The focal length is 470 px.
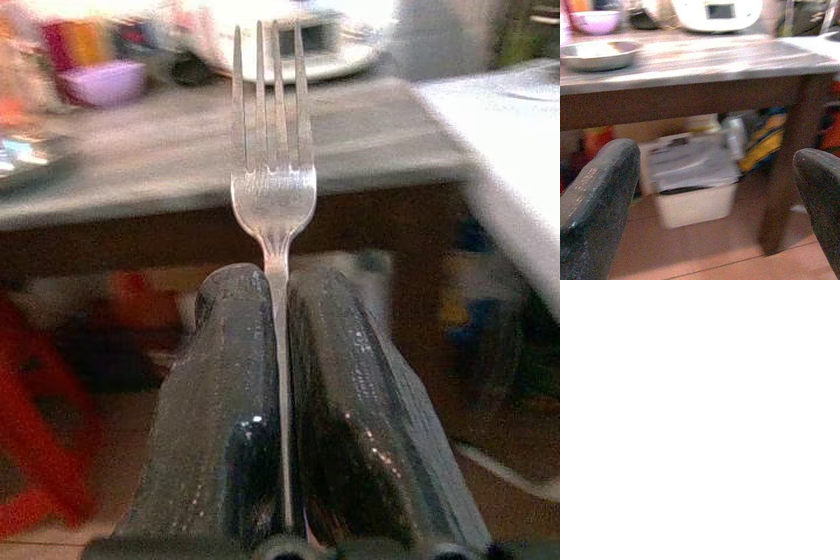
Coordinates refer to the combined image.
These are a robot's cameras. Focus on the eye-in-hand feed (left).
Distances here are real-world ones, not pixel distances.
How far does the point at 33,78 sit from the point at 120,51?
186 mm

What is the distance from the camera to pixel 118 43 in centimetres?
93.2

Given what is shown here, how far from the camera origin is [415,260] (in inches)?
17.98

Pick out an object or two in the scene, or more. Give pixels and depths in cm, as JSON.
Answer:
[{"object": "silver fork", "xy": [275, 175], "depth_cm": 12.5}]

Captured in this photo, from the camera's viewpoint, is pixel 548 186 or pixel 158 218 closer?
pixel 548 186

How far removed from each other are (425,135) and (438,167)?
67 millimetres

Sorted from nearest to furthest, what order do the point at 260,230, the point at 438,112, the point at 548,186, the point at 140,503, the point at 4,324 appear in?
the point at 140,503 < the point at 260,230 < the point at 548,186 < the point at 438,112 < the point at 4,324

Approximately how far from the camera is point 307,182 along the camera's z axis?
0.406 feet

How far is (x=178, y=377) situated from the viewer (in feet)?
0.216

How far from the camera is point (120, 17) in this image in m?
0.921

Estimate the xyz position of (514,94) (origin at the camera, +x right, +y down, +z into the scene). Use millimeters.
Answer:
(255, -203, 528)

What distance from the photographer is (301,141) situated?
0.430ft

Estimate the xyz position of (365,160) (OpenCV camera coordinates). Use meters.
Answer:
(0.073, -0.103, 0.409)

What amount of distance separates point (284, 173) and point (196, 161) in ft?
1.225

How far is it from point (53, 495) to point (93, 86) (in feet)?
2.526

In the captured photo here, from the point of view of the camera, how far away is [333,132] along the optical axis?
497 millimetres

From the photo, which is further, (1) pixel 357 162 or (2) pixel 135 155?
(2) pixel 135 155

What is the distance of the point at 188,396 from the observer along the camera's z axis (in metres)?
0.061
